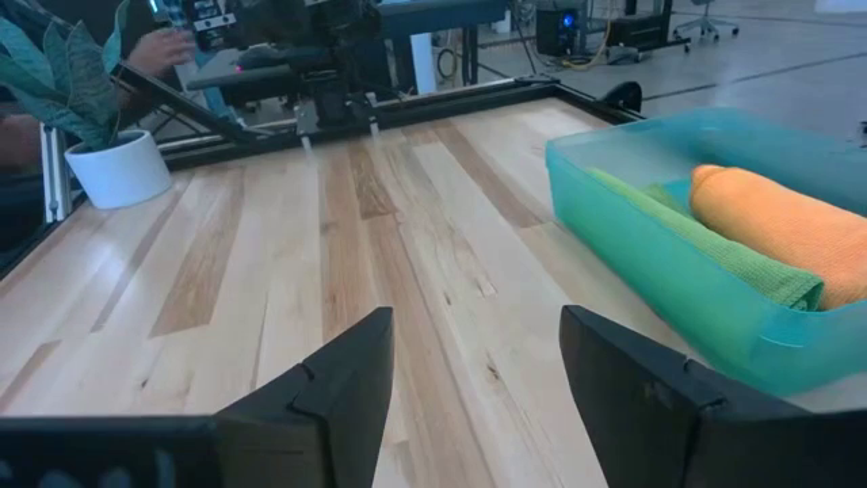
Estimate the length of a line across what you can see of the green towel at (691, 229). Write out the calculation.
True size ≈ 18.0 cm
Endpoints: (589, 172), (818, 301)
Size in pixels = sqrt((818 - 589)^2 + (301 - 172)^2) = 263 px
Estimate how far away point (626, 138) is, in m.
0.417
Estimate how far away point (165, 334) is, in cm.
33.4
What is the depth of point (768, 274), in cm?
23.4
